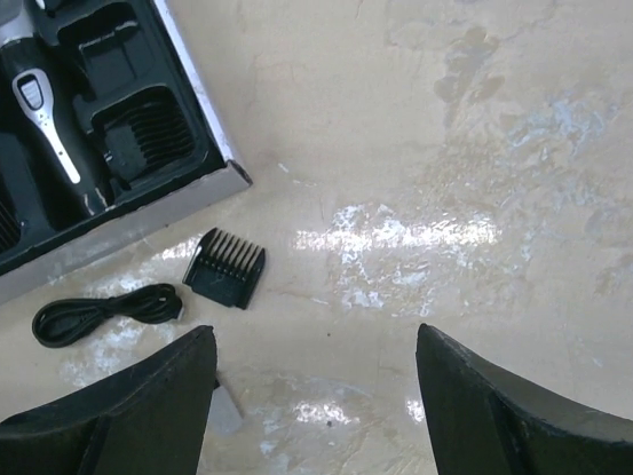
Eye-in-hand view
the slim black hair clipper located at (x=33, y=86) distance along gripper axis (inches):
8
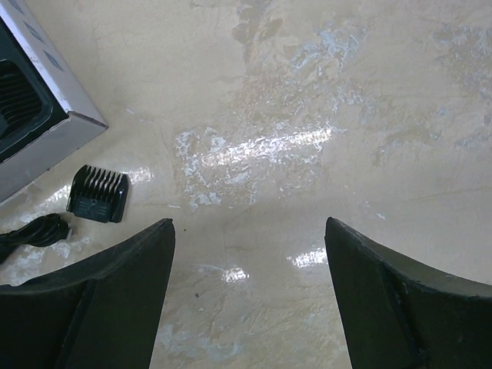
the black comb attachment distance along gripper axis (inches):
4
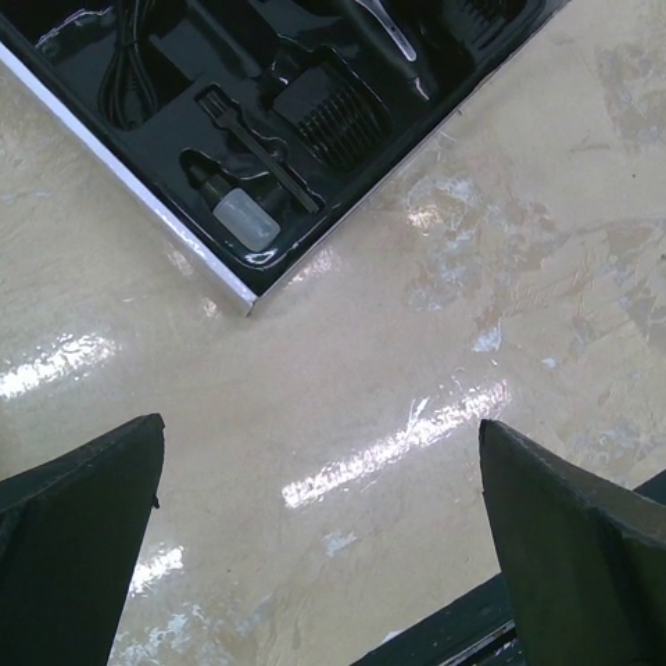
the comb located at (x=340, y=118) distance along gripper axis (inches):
8
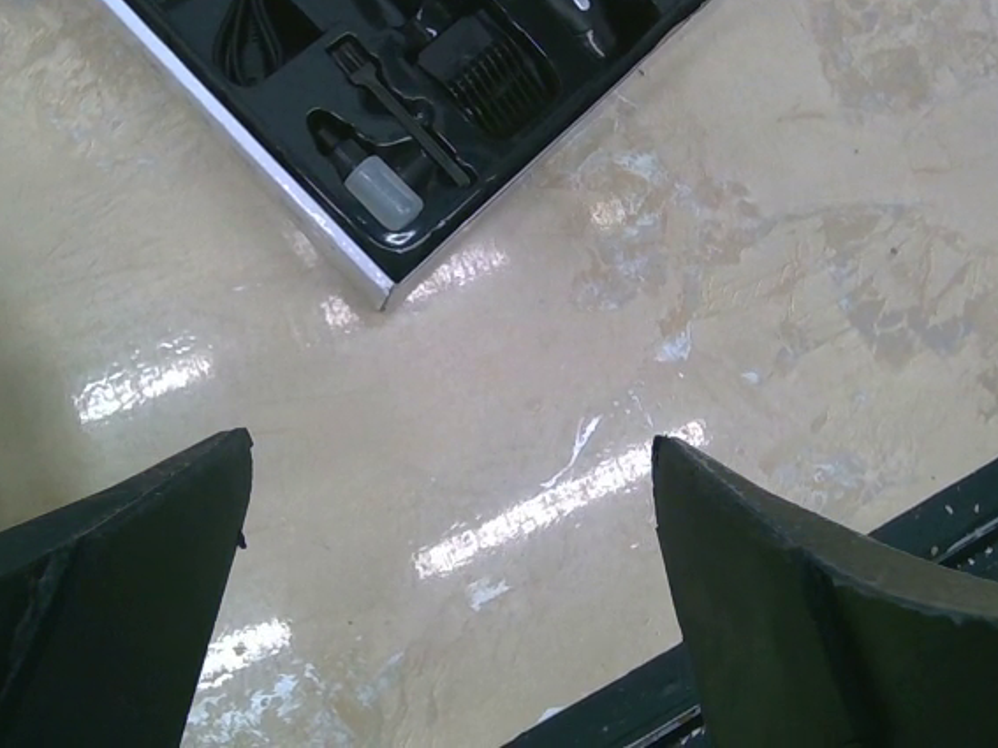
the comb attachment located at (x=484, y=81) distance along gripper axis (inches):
8
